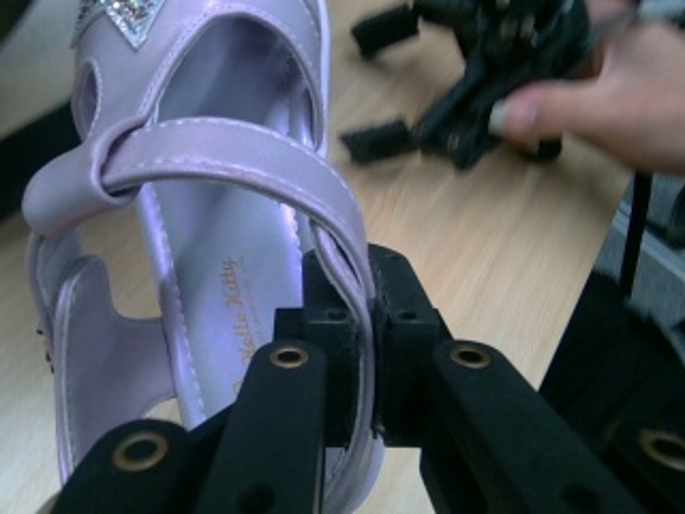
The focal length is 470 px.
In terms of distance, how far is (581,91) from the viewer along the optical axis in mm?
235

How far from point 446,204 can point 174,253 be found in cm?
19.7

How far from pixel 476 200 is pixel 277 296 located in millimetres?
202

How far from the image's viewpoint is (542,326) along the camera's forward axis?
0.889 ft

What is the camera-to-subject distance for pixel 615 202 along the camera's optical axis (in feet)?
1.095

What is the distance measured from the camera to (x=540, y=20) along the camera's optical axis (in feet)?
0.747

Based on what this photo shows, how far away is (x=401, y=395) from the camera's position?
82 mm

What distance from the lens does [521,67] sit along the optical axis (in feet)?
0.773

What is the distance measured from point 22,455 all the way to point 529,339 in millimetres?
246

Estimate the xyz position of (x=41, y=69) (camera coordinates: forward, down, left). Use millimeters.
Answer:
(233, -100, 160)

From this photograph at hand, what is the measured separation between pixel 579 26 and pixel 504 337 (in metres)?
0.157

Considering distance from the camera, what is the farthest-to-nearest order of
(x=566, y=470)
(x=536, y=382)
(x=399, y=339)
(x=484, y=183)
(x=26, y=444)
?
(x=484, y=183)
(x=536, y=382)
(x=26, y=444)
(x=399, y=339)
(x=566, y=470)

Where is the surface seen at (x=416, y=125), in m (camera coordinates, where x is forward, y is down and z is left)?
(0.245, -0.068, -0.038)

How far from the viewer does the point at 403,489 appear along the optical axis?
0.206 meters

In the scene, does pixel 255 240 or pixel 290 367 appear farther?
pixel 255 240

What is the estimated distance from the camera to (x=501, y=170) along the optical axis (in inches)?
12.34

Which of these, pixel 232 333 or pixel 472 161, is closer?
pixel 232 333

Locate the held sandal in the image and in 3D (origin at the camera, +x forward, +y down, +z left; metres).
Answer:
(202,215), at (0.125, -0.011, 0.039)
